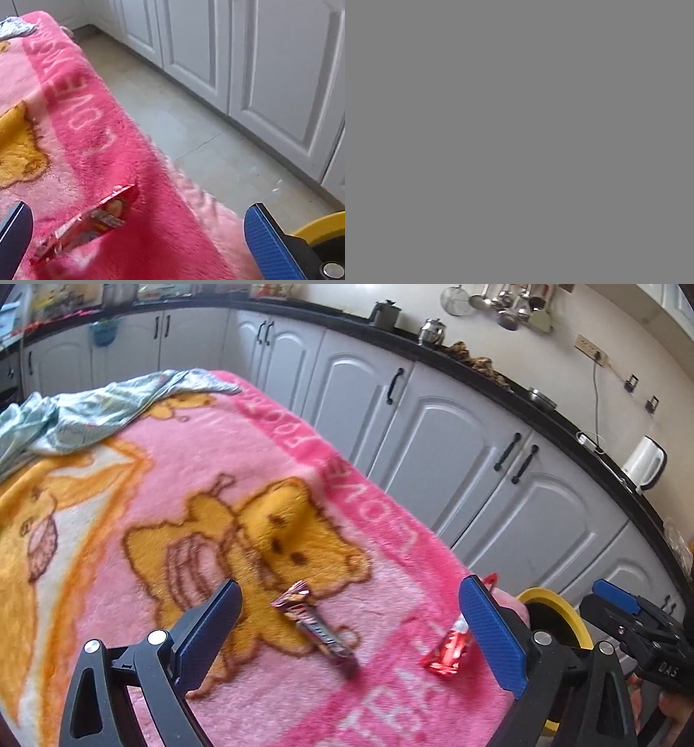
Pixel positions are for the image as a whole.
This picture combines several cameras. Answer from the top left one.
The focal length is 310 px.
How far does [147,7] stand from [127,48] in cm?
53.4

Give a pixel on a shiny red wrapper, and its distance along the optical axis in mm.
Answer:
(87, 227), 215 mm

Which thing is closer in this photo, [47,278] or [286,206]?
[47,278]

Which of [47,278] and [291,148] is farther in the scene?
[291,148]

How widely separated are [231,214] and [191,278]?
0.070 metres

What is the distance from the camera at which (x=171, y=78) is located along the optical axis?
1395 millimetres

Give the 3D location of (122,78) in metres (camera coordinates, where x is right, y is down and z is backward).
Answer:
(-0.243, -0.305, -1.454)

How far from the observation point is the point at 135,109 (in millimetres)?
1278

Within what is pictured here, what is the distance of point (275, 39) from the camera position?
704 mm

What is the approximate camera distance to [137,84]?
140.2 cm

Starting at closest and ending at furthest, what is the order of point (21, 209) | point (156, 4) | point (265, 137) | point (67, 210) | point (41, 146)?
1. point (21, 209)
2. point (67, 210)
3. point (41, 146)
4. point (265, 137)
5. point (156, 4)

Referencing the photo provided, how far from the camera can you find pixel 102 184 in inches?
11.02

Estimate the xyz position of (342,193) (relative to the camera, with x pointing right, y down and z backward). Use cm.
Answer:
(46.8, 14.8, -72.6)

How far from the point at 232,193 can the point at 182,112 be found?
1.425 feet

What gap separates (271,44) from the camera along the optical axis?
2.374 feet

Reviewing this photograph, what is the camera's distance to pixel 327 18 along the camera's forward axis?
0.545 m

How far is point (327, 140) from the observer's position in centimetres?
70.9

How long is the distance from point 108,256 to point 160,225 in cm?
5.0
